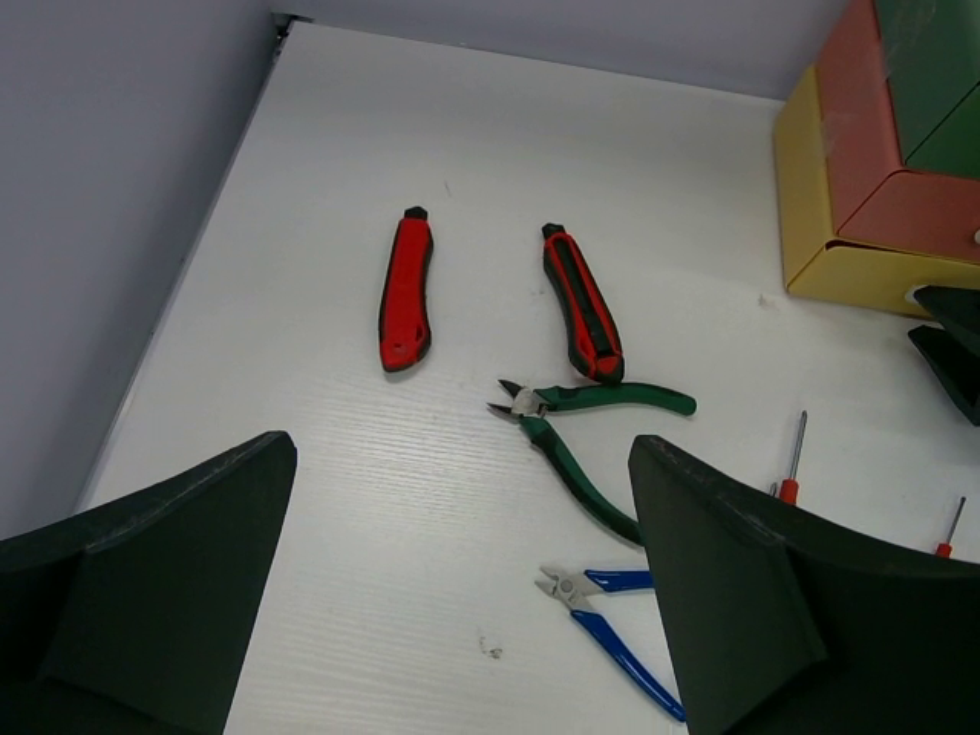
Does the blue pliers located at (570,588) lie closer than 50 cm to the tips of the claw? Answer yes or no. yes
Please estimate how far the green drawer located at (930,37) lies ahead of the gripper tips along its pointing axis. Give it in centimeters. 32.6 cm
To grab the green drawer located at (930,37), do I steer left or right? right
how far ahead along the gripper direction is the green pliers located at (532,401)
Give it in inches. 7.3 in
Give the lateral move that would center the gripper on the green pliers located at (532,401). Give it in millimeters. right 40 mm
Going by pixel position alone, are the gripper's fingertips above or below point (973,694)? above
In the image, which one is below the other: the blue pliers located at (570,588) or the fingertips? the blue pliers located at (570,588)
